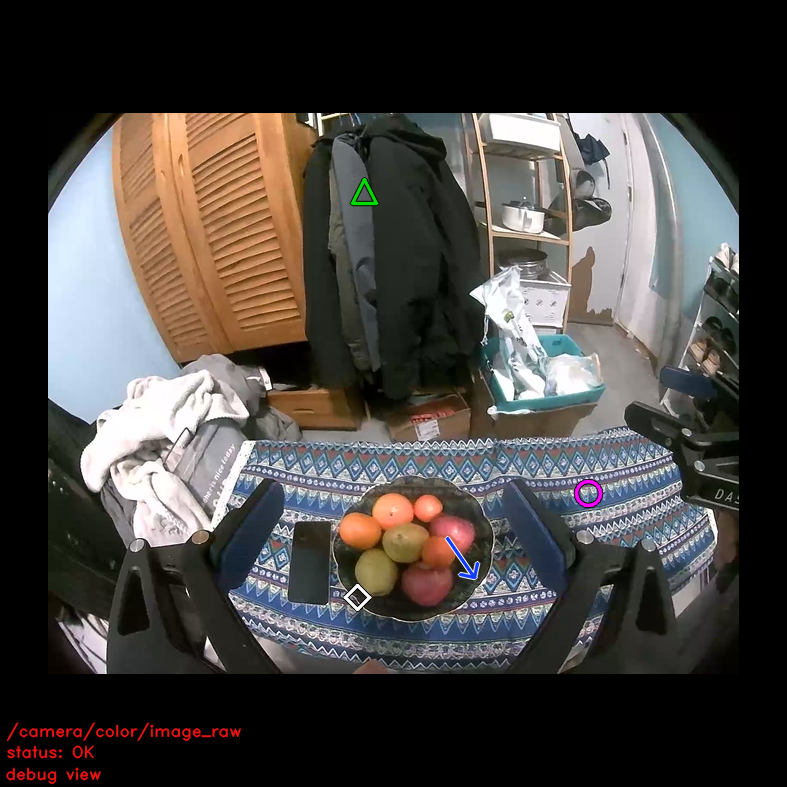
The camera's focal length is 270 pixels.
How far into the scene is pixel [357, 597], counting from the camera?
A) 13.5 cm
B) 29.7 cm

B

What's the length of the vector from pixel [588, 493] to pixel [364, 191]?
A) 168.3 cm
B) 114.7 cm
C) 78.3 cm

C

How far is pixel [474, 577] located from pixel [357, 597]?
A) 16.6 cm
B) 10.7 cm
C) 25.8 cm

A

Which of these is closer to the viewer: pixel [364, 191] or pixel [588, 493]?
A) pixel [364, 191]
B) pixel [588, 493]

B

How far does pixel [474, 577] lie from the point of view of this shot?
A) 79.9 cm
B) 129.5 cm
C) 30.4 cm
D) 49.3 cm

C

